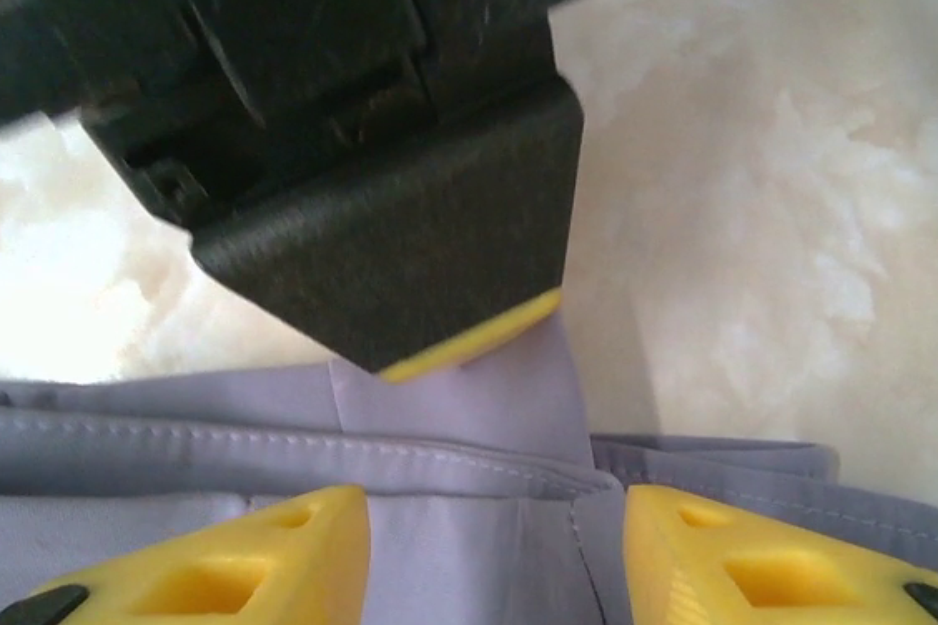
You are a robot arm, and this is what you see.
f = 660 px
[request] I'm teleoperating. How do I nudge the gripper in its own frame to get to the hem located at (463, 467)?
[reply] Left 0.8 centimeters, then down 4.2 centimeters, then forward 5.7 centimeters
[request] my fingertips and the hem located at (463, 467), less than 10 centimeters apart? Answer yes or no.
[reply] Yes
